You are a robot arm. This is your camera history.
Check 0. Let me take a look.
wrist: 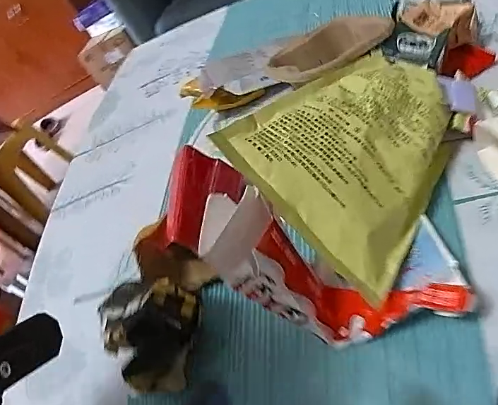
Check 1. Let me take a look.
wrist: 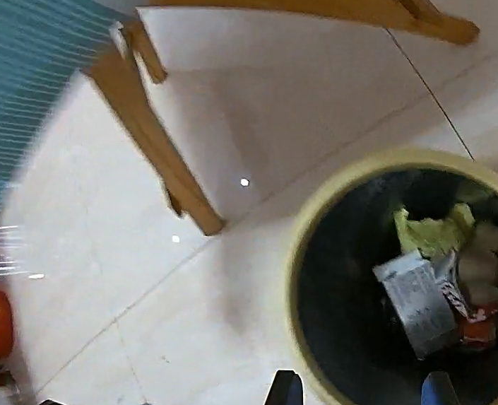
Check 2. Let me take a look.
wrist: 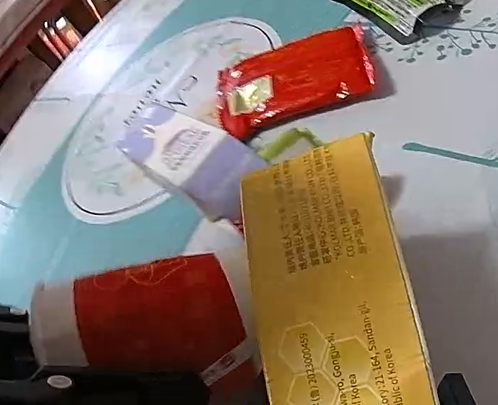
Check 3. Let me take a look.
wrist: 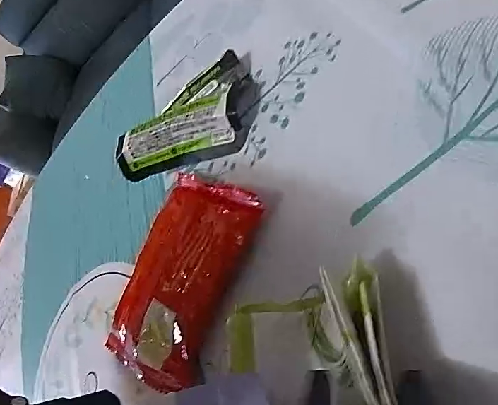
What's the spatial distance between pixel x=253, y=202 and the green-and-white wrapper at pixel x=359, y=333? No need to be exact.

About 77 mm, straight-line.

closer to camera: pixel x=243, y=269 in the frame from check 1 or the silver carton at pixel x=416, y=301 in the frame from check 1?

The silver carton at pixel x=416, y=301 in the frame from check 1, I think.

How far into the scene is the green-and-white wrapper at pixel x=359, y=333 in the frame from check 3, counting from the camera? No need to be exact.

I'd say 124 mm.

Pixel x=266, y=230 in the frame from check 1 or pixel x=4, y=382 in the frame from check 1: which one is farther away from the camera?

Pixel x=4, y=382 in the frame from check 1 is the farther one.

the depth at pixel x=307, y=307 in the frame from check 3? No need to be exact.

Depth: 145 mm.

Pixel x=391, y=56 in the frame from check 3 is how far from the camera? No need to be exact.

Pixel x=391, y=56 in the frame from check 3 sits about 178 mm away.

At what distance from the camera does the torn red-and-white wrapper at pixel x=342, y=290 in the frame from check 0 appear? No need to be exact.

It's roughly 222 mm from the lens.

